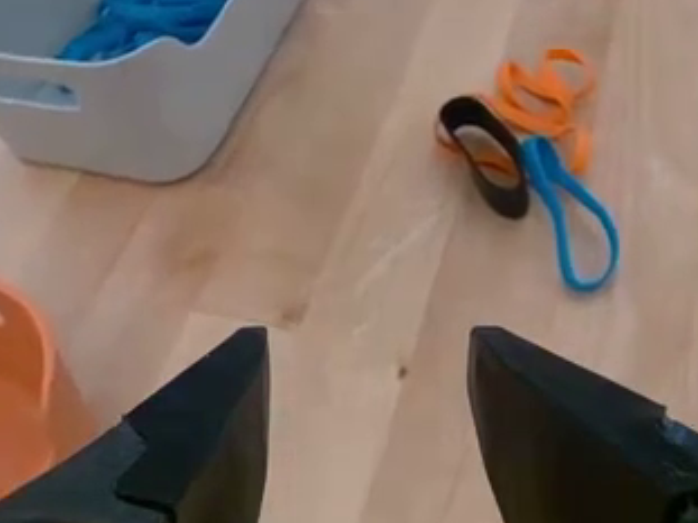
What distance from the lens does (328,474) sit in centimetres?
25.4

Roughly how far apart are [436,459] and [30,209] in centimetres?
23.1

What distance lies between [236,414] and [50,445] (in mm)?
156

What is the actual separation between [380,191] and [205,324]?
96 millimetres

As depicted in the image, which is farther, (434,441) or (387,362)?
(387,362)

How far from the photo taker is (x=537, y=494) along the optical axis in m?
0.085

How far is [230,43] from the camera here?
33.5 cm

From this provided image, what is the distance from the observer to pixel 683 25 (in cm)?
35.6

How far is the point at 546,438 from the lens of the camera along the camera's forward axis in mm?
82

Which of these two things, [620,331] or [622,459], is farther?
[620,331]

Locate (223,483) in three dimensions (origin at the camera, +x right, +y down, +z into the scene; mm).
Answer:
(-13, 23, 74)

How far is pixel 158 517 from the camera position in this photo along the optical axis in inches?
2.21

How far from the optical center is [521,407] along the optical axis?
88mm

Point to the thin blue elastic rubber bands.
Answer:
(153,1)

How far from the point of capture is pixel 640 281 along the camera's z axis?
11.03 inches

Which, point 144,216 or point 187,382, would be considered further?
point 144,216

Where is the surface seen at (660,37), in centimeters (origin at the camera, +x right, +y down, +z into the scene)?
(14.9, -10.8, 35.4)

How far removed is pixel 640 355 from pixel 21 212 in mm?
284
